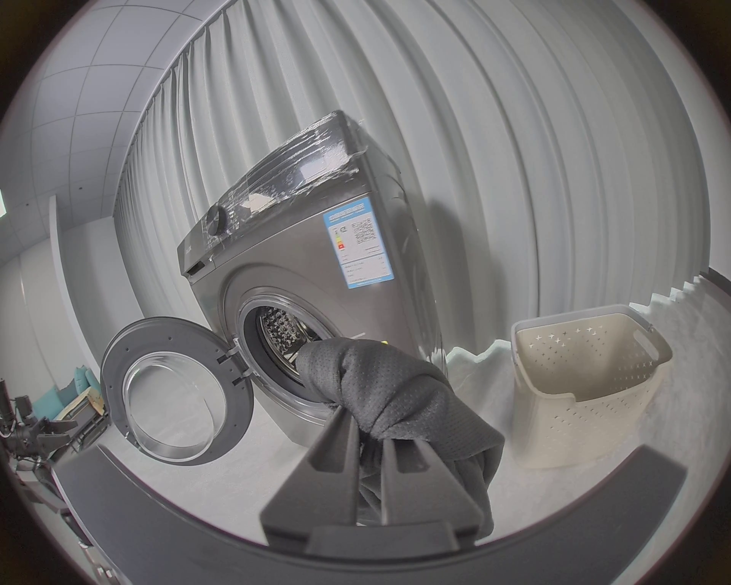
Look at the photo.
distance from camera to the point at column 358, row 181?
Roughly 23cm.
Tell me how far into the scene the point at column 349, row 316 sits, measured from the camera.
Roughly 32cm.
Compute the depth of the point at column 348, row 413 in camera coordinates.
It's 7cm away.
how far away is the point at column 480, row 378 from the point at column 216, row 309
About 99cm apart.
Give me the depth of the point at column 235, row 261.
Looks like 35cm.
which one is more distant the point at column 480, row 378 or the point at column 216, row 309
The farther one is the point at column 480, row 378.
Please tell me the depth of the point at column 303, row 178 as seen from the camera.
Depth: 24cm.
